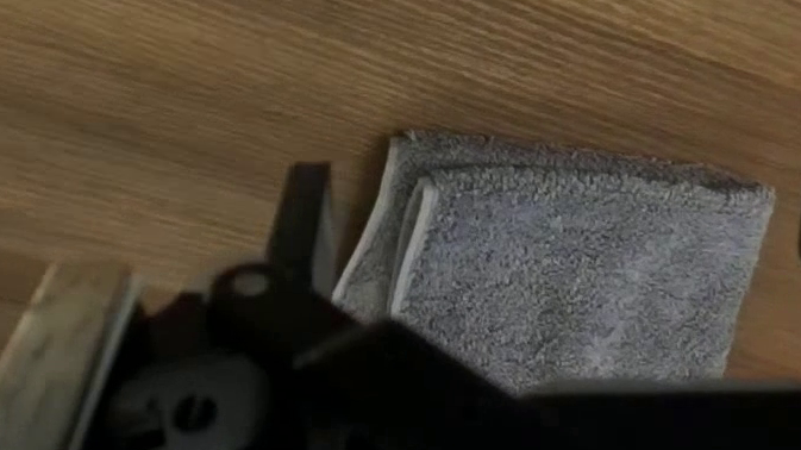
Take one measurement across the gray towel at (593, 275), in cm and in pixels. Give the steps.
Physical span ≈ 19.8 cm
Edges: (359, 244), (741, 296)
Span in the image = √((741 − 359)² + (296 − 244)²) = 386 px
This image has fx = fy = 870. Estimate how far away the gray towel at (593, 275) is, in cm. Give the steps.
Distance = focal length × physical span / span in the image = 870 × 19.8 / 386 = 44.6 cm
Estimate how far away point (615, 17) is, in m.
0.399
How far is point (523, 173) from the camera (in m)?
0.396
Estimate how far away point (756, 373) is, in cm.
47.2
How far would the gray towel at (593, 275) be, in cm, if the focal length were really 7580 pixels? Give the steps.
Distance = focal length × physical span / span in the image = 7580 × 19.8 / 386 = 388.8 cm
